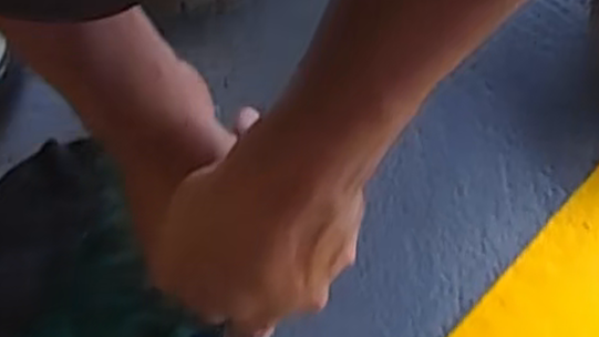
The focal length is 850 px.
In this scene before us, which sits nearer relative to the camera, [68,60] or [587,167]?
[68,60]

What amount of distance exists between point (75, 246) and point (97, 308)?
3.9 centimetres

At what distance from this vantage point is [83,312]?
1.515 ft

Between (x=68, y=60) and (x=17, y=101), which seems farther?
(x=17, y=101)

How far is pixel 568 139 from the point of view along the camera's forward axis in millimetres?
489

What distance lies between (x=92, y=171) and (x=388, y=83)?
274 mm

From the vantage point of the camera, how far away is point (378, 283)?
0.463 metres

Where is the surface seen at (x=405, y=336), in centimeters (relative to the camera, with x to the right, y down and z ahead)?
(5.7, 9.1, 45.1)

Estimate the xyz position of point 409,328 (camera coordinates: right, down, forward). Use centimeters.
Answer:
(5.9, 8.7, 45.3)

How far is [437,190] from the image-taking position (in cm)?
48.2

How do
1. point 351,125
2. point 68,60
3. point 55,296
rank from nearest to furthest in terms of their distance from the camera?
point 351,125
point 68,60
point 55,296

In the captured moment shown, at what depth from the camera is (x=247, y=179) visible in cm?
29.7

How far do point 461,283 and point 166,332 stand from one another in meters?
0.162

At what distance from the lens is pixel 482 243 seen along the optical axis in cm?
46.9

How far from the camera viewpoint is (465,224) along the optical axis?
18.69 inches

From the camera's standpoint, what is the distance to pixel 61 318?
0.460m

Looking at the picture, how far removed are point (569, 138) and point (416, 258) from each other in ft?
0.382

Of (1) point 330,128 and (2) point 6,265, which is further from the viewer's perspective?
(2) point 6,265

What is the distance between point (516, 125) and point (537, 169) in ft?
0.095

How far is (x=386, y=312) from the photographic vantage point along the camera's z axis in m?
0.456

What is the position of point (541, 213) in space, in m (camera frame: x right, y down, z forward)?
(0.138, 0.026, 0.476)

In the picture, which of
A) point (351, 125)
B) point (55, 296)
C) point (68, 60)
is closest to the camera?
point (351, 125)

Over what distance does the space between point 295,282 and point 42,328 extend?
0.182 meters
